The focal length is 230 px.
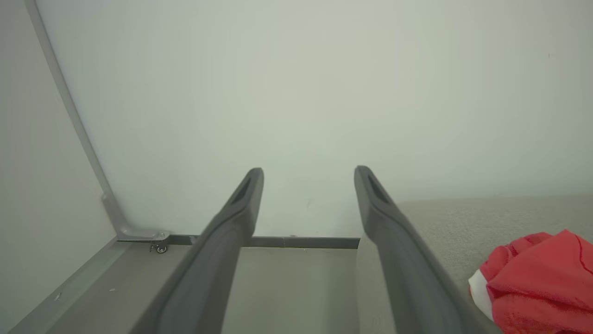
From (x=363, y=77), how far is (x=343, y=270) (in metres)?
0.593

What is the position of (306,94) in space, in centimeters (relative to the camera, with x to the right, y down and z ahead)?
(3.2, -19.6, 63.5)

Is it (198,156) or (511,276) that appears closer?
(511,276)

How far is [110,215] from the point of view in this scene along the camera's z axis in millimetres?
876

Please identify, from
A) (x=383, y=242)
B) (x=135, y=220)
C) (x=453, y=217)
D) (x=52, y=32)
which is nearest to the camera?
(x=383, y=242)

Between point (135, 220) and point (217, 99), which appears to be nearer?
point (217, 99)

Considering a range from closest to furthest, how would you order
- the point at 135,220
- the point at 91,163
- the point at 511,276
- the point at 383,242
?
the point at 383,242 < the point at 511,276 < the point at 91,163 < the point at 135,220

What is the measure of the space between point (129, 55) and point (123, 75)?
6.8 centimetres

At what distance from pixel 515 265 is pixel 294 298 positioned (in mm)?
599

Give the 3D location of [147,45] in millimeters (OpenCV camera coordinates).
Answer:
(-425, -344, 648)

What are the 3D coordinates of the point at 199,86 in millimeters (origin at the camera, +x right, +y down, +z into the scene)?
(-282, -234, 674)

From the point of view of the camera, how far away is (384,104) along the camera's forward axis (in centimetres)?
61.1

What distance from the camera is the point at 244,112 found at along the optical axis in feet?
2.253

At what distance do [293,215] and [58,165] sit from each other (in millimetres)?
780

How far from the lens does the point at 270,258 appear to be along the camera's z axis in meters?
0.836

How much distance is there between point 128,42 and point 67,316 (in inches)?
33.98

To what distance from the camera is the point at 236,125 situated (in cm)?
70.7

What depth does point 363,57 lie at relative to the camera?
22.55 inches

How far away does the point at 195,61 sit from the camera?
2.115 feet

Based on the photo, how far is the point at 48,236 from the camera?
2.187 feet

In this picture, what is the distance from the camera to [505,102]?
56.1 cm

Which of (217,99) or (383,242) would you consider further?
(217,99)

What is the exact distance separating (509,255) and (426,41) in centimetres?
49.2
